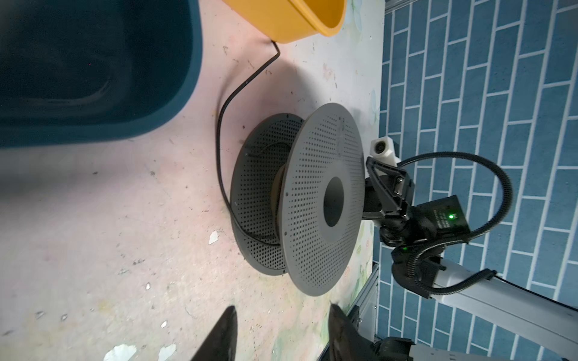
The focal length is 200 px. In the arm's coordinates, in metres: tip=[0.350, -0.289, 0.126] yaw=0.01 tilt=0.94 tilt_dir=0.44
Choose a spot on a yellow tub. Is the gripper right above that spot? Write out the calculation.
Yellow tub: at (287, 20)
Where the gripper would land: (169, 253)
Error right in the picture ≈ 0.089 m
Error up in the picture ≈ 0.185 m
Picture right, in the arm's axes = (cos(yaw), sin(yaw)) = (cos(0.01), sin(0.01)) = (1.000, 0.010)
Picture up, in the arm's axes = (-sin(yaw), cos(yaw)) = (-0.010, 1.000)
Move = error right × picture right + error up × picture up = 0.089 × (1.000, 0.010) + 0.185 × (-0.010, 1.000) = (0.087, 0.186) m
Target = tip + move = (0.350, -0.289) + (0.087, 0.186) = (0.437, -0.103) m
Distance to move = √(0.087² + 0.186²) = 0.205 m
Lined up (within 0.02 m)? 0.205 ≥ 0.02, so no
